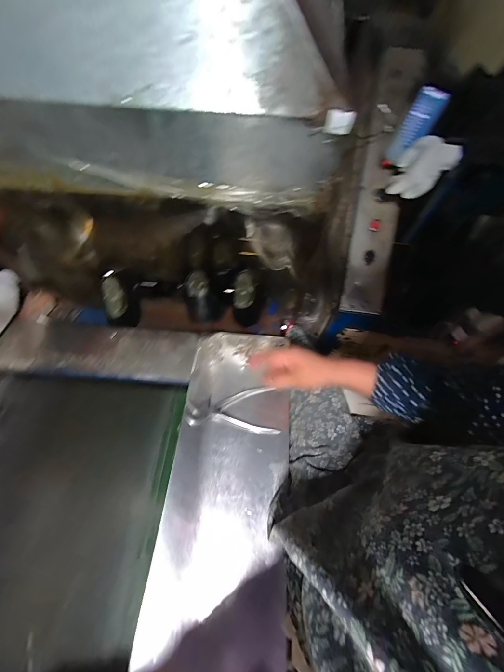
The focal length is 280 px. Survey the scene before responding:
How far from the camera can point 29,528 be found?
54.6 centimetres

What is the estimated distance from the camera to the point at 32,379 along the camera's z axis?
68.0 cm

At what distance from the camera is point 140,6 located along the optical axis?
31.2 cm

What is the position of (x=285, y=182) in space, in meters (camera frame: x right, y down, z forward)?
(0.057, -0.257, 0.462)

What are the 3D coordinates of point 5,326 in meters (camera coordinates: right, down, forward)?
(-0.609, -0.024, 0.680)

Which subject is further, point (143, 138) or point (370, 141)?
point (370, 141)

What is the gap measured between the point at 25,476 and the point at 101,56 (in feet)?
2.518

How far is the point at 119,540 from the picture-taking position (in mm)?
594

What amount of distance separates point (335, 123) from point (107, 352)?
2.092 feet

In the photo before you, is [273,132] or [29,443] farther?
[29,443]

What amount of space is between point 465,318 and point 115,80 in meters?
1.043

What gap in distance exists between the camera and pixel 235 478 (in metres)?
0.524

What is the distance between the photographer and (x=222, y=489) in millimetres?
512

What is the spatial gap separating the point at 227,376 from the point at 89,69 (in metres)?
0.531

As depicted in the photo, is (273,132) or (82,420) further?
(82,420)

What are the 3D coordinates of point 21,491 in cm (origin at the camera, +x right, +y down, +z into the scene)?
(-48.6, 32.7, 58.0)

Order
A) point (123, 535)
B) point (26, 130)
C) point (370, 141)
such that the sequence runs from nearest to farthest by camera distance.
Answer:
point (26, 130) → point (123, 535) → point (370, 141)

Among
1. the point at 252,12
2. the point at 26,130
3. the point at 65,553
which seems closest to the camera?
the point at 252,12

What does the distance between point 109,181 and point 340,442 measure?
62.3 centimetres

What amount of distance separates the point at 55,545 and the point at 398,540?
647mm

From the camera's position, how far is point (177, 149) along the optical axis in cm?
42.8

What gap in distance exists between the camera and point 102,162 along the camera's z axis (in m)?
0.461

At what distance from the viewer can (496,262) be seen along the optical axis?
31.45 inches
